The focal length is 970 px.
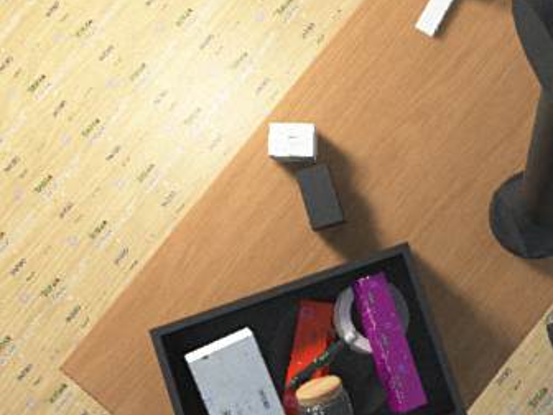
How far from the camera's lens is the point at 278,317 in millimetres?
1474

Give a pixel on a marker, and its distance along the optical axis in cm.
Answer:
[323,359], 135.0 cm

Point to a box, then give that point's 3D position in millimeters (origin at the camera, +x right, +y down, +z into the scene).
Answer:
[242,404], at (-44, 264, 1328)

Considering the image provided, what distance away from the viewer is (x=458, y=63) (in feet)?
4.843

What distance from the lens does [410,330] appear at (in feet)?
4.749

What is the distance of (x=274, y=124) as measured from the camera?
1.444 metres

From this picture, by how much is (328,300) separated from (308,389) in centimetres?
16.4

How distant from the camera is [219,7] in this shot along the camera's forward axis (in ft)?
7.420

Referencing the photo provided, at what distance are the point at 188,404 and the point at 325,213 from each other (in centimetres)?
33.3

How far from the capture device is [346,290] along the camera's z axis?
1.398m

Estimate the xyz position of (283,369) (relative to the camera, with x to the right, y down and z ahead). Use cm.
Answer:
(1.2, 24.0, 145.4)

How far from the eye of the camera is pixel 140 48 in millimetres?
2276

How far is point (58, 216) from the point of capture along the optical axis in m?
2.265

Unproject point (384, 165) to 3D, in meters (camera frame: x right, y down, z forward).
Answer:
(0.164, -0.064, 1.477)
